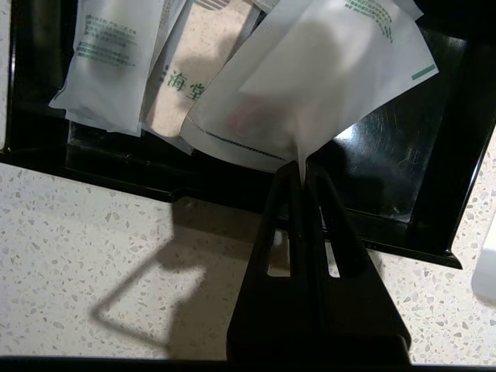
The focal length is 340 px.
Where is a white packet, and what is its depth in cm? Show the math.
Pixel: (332, 56)
Opposite edges: (261, 24), (336, 135)
Size in the image = sqrt((336 - 261)^2 + (135 - 24)^2) = 134 px
Actual size ≈ 5.5 cm
Distance = focal length * actual size / size in the image = 340 * 5.5 / 134 = 14.0 cm
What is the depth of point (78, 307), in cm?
21.4
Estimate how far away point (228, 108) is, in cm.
13.7
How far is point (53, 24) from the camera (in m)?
0.164
